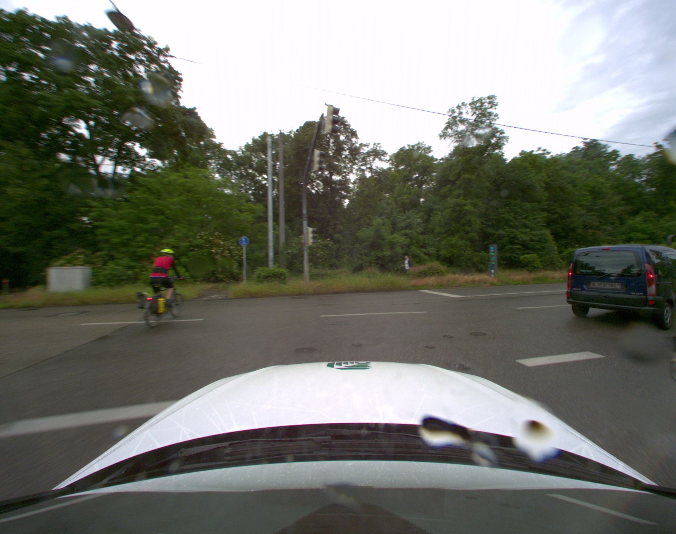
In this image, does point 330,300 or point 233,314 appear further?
point 330,300

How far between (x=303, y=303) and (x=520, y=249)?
71.9ft

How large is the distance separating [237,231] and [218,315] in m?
12.9

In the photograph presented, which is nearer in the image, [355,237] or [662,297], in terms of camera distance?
[662,297]

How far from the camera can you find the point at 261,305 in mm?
9550

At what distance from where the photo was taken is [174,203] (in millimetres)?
16292

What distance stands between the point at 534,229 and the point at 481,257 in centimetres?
650

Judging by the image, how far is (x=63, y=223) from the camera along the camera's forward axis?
1735 cm

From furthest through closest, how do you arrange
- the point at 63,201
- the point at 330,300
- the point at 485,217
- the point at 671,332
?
the point at 485,217 → the point at 63,201 → the point at 330,300 → the point at 671,332

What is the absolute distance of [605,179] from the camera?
95.0 ft

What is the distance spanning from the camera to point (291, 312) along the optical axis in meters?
8.03

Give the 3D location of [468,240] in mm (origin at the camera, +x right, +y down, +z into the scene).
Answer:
(10310, -2034, 20812)

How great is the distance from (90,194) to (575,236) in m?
41.0

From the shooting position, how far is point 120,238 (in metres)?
16.1

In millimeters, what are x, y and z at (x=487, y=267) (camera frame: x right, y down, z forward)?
(12503, 32, 22059)

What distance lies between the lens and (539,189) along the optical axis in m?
24.0

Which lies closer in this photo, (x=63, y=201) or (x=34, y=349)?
(x=34, y=349)

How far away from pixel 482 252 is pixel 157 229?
78.8ft

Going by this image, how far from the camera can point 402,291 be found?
44.1 feet

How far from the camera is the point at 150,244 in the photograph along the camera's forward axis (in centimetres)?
1681

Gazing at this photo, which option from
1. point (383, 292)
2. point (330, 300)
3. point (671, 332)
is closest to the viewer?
point (671, 332)

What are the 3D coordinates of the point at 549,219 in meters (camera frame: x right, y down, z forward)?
(22.10, -4.87, 27.24)

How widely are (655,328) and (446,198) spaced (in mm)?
18166
